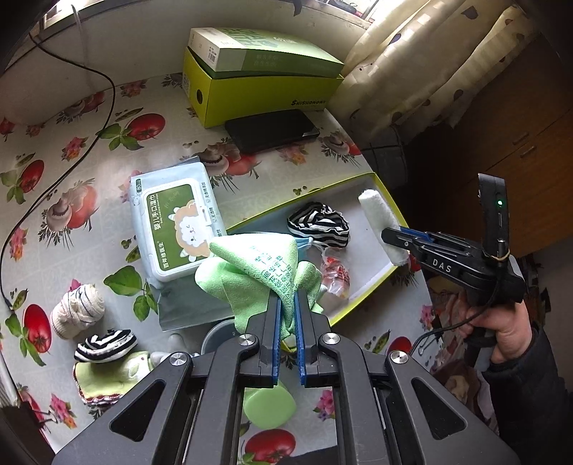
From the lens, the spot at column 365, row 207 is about 25 cm away.
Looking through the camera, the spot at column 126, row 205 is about 23 cm away.
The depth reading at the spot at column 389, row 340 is 30 cm.
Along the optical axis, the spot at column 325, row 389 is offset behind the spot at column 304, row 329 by 16 cm.
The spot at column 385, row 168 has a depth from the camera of 69 cm.
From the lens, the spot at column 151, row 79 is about 29 cm away.
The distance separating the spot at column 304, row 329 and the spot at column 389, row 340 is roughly 29 cm.
